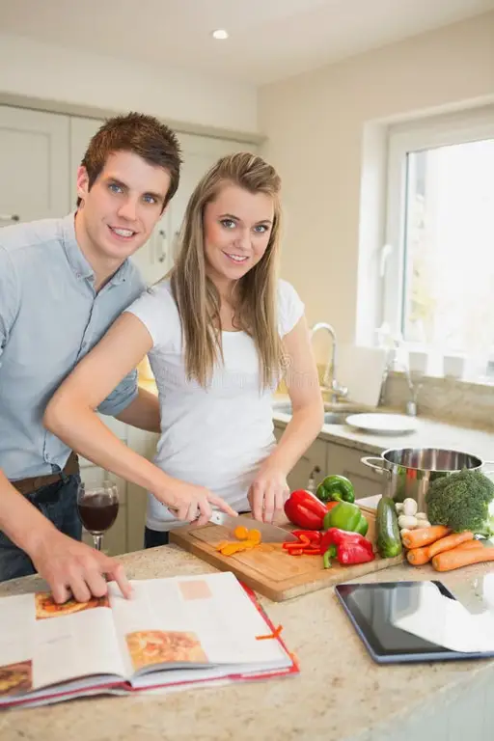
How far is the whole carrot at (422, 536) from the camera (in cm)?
134.4
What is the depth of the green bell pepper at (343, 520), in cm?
139.5
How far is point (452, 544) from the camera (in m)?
1.350
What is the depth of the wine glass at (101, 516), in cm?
139.7
